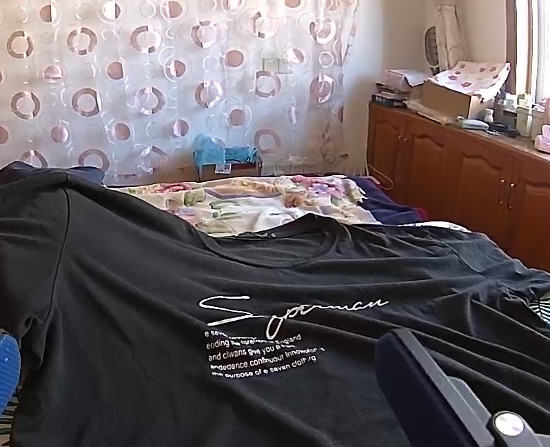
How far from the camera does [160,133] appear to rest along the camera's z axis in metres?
2.045

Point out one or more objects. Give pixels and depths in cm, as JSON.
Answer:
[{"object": "black T-shirt", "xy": [179, 408], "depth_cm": 27.9}]

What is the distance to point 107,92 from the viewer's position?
1.887 m

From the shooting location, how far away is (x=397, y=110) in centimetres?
208.4

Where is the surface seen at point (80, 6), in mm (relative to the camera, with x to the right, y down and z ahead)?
(-889, -1048, 1692)

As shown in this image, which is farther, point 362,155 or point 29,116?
point 362,155

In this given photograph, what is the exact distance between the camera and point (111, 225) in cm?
38.4

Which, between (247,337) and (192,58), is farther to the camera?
(192,58)

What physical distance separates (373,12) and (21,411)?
2419 millimetres

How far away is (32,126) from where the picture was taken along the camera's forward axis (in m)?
1.828

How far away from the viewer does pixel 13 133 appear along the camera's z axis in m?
1.807

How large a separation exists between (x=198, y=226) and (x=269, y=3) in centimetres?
136.5

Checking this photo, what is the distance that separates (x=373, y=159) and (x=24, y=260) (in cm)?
223.0

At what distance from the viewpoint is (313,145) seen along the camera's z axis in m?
2.285

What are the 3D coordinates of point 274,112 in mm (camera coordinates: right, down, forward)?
(8, -574, 2166)

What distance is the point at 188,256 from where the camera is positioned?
42.7 cm

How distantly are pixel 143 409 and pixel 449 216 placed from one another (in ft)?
5.761

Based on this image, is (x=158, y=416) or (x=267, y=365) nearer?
(x=158, y=416)
